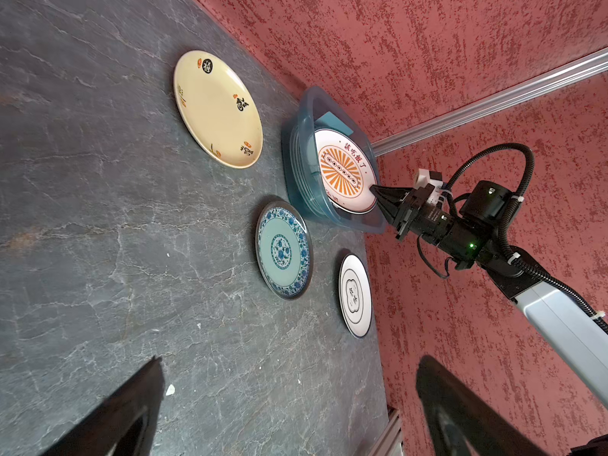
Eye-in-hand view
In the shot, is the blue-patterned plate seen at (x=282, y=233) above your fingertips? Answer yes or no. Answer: yes
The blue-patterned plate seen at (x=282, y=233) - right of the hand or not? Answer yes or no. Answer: no
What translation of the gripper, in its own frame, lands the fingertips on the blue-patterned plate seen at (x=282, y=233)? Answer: left by 1.0 cm, then down by 12.2 cm, then forward by 32.6 cm
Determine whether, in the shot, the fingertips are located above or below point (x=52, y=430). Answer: above
